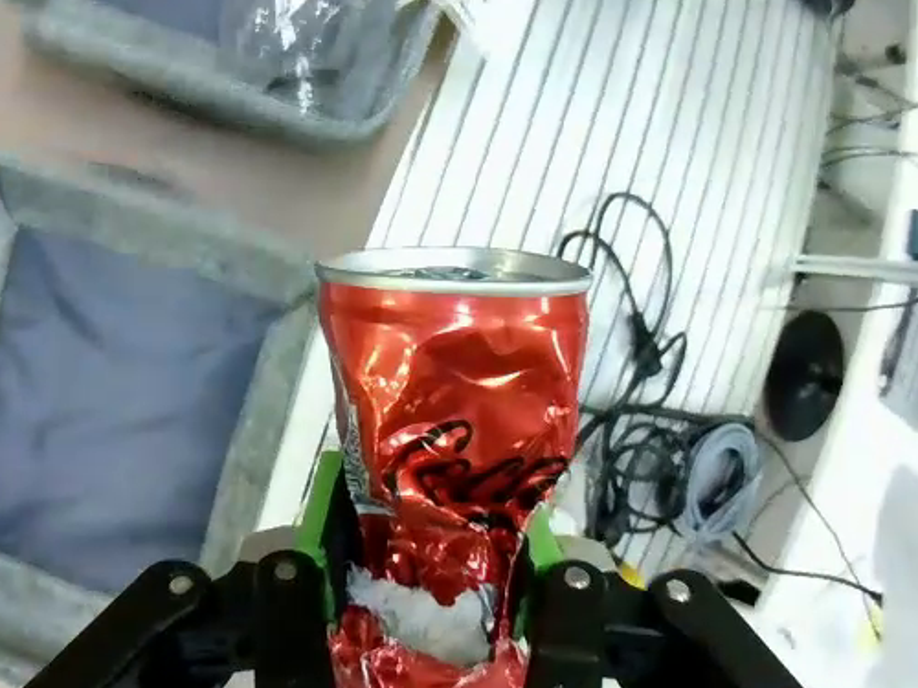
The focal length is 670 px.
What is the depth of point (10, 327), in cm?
36.1
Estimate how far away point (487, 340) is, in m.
0.10
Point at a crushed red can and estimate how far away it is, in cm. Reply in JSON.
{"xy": [456, 344], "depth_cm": 10.5}
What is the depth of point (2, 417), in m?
0.37
